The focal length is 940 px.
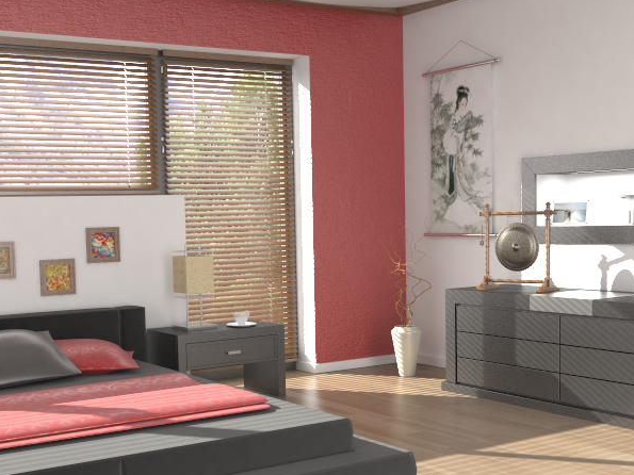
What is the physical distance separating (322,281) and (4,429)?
3417mm

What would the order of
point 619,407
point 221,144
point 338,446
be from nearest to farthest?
point 338,446 → point 619,407 → point 221,144

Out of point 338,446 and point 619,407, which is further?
point 619,407

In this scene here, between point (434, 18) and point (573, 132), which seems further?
point (434, 18)

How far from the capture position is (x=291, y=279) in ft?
21.0

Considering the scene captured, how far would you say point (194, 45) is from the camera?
5.78 meters

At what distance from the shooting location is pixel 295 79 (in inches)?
252

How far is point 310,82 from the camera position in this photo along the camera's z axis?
6.28 metres

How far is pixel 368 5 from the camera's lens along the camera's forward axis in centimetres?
612

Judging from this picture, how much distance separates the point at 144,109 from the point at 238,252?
3.68 ft

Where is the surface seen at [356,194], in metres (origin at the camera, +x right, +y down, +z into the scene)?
(0.27, -0.29, 6.51)

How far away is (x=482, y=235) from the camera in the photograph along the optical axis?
5.61 metres

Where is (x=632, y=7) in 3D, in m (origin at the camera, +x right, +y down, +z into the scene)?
(1.67, -1.22, 5.22)

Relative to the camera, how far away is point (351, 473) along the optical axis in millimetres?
3284

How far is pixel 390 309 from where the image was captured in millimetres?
6691

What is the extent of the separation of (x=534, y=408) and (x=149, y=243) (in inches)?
92.6

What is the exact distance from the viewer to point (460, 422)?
4774 mm

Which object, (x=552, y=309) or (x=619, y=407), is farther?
(x=552, y=309)

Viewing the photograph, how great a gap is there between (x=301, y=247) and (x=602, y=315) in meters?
2.30

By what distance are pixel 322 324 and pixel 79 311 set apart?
1.85 meters

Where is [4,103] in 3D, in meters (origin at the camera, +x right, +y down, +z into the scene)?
(-1.78, -0.76, 5.35)

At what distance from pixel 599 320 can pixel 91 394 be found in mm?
2501

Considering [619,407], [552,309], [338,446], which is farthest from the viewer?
[552,309]
